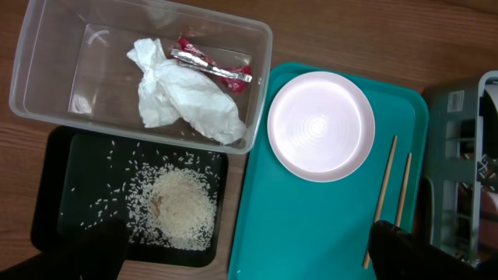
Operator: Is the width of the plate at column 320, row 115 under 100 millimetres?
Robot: nope
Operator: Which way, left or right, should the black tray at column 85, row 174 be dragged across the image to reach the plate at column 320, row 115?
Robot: right
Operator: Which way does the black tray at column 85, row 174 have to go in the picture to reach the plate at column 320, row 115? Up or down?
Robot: up
